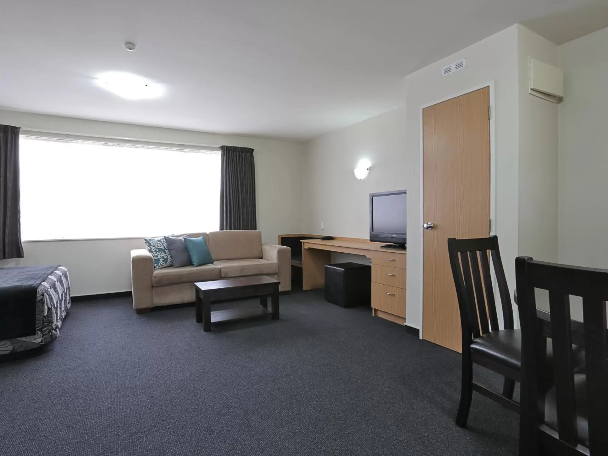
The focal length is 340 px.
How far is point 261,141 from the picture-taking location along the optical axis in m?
5.94

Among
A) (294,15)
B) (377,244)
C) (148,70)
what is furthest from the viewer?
(377,244)

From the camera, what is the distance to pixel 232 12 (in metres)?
2.25

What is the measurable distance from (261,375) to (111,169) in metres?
3.96

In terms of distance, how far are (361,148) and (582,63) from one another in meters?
2.66

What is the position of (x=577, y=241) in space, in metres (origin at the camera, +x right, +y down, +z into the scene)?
(2.05, 0.10, 2.50)

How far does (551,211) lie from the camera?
100 inches

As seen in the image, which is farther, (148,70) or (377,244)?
(377,244)

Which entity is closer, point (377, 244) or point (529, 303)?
point (529, 303)

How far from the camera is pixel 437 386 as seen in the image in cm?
218

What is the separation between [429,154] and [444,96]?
48 centimetres

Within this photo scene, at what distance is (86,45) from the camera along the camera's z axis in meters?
2.69

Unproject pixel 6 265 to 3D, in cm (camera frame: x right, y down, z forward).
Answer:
(-364, 46, 439)

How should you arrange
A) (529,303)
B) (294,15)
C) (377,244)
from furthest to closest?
(377,244)
(294,15)
(529,303)

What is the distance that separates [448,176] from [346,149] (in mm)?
2541

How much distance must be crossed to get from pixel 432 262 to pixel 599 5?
2024 mm

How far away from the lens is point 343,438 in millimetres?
1694

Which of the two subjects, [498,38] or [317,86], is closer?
[498,38]

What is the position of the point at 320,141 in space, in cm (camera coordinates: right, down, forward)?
(28, -146, 579)

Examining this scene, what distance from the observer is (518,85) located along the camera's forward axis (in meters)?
2.31

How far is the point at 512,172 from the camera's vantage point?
7.73ft

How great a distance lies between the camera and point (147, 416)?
1.94 meters

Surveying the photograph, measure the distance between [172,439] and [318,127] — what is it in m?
4.39
